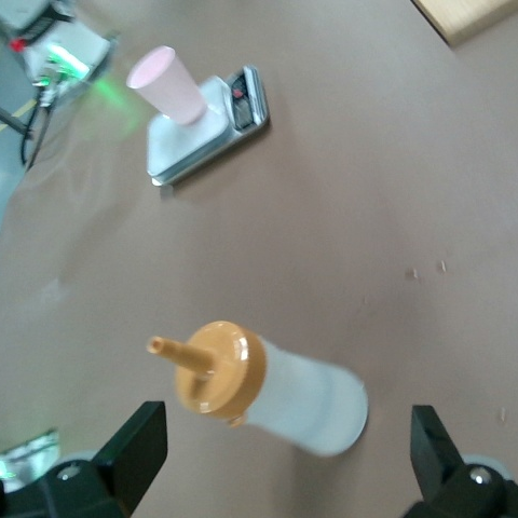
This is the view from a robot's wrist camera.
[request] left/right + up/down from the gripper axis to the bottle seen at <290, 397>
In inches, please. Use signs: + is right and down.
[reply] -0.2, 1.4
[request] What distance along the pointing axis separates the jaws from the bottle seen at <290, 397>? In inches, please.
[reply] 3.5
